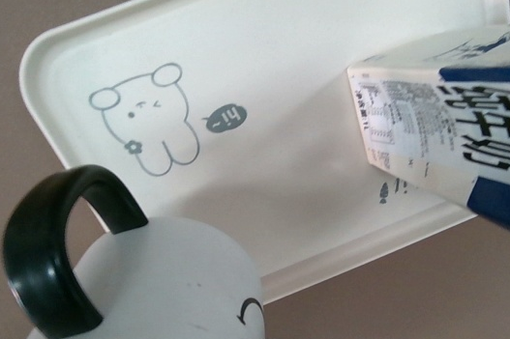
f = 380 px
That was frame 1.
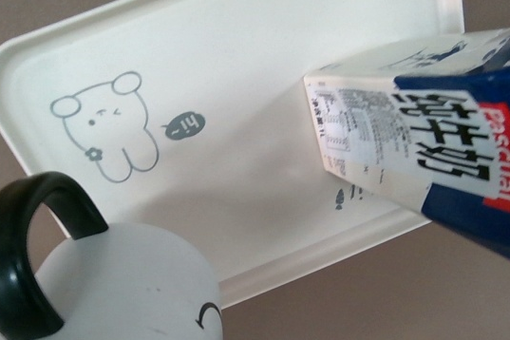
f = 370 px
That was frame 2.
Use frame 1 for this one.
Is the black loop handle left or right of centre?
left
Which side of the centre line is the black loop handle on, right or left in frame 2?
left
